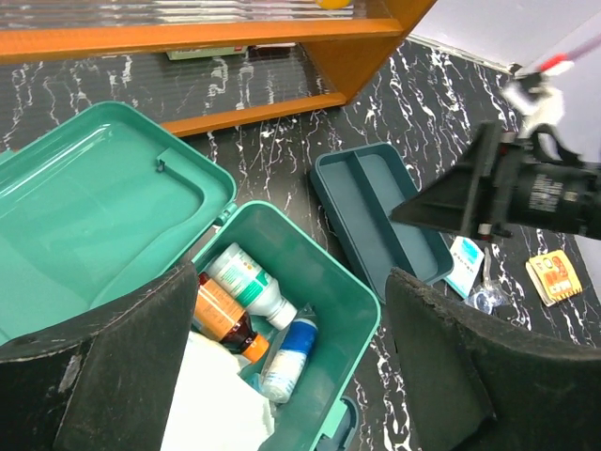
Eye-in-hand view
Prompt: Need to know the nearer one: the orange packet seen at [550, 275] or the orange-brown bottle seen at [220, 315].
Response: The orange-brown bottle

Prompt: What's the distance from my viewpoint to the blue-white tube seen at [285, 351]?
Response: 14.1 inches

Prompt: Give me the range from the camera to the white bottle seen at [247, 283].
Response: 14.4 inches

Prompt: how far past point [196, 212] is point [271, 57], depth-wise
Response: 9.7 inches

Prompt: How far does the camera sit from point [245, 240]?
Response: 14.7 inches

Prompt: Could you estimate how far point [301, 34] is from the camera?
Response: 14.1 inches

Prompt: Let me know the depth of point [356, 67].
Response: 20.6 inches

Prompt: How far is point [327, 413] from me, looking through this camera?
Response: 10.7 inches

